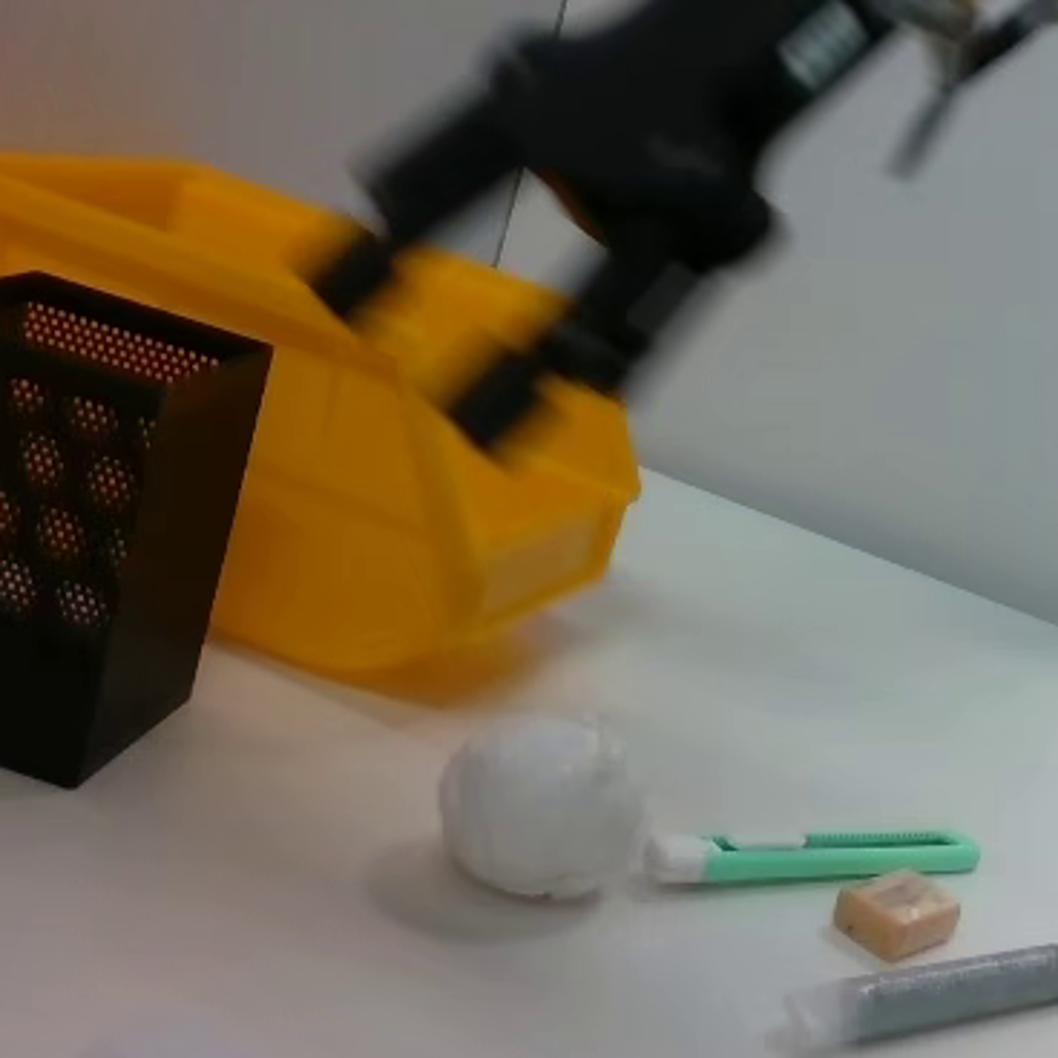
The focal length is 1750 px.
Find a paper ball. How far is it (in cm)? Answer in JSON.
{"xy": [539, 794], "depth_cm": 44.0}
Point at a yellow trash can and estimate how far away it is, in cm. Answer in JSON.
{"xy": [383, 550], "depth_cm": 53.4}
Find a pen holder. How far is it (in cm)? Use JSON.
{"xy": [58, 429], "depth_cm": 42.6}
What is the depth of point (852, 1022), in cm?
43.0
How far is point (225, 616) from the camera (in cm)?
55.8
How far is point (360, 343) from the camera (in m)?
0.519
